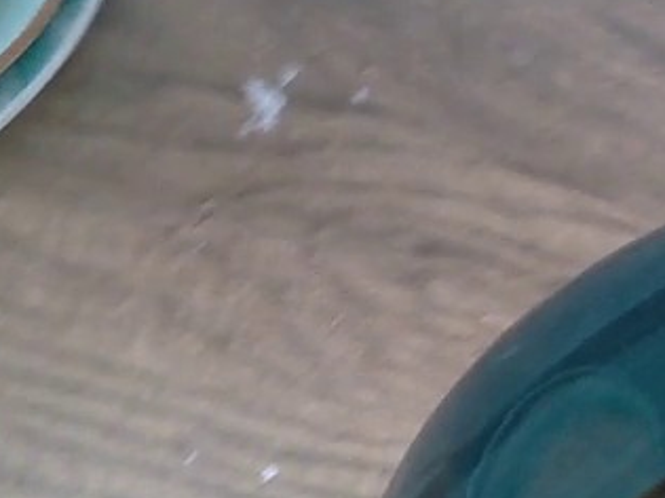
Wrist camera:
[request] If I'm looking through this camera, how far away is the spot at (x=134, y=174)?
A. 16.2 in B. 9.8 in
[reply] B.
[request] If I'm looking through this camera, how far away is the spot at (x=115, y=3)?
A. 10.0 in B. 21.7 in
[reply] A.
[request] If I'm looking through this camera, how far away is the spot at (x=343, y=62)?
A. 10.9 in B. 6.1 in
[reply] A.
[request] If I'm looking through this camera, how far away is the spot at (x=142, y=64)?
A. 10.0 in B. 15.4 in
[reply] A.
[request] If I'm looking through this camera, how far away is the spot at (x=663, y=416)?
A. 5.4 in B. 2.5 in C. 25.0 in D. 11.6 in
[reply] B.
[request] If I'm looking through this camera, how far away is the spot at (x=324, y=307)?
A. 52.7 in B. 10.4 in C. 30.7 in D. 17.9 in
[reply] B.
